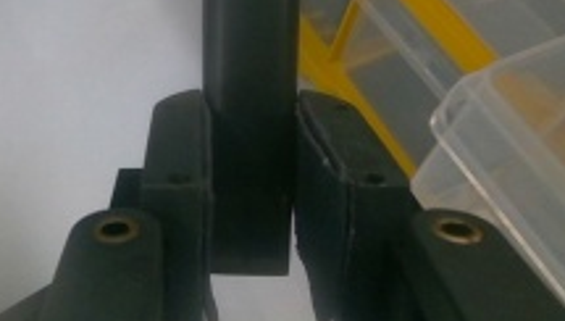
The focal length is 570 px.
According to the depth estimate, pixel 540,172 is 13.9cm from the camera.
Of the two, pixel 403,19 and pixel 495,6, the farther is pixel 403,19.
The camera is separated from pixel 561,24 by 22.5cm.
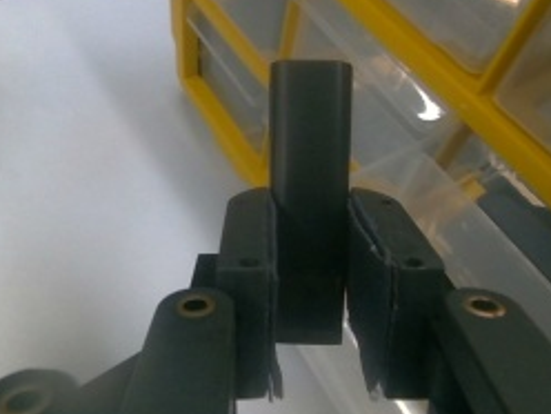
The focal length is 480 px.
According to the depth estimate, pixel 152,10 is 52.5cm from the camera.
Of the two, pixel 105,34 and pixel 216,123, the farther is pixel 105,34.
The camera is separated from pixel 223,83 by 40.4cm.
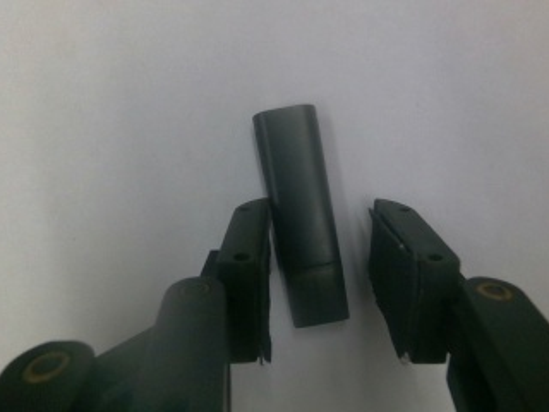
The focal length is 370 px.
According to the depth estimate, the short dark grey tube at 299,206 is 9.0cm from the camera.
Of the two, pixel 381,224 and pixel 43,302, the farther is pixel 43,302.
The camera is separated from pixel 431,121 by 11.1cm.
